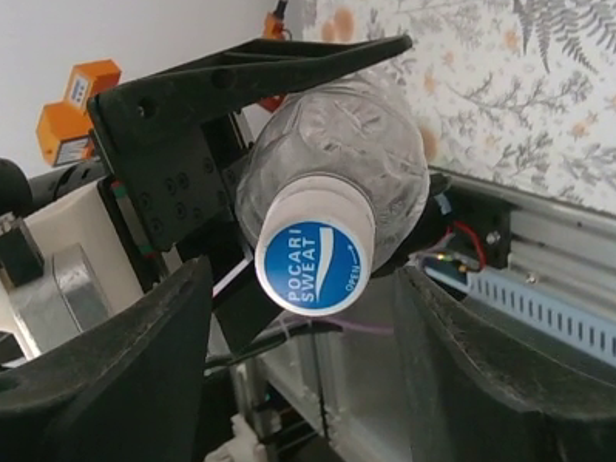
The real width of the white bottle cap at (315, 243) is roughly 3cm.
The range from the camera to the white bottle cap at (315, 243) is 15cm.
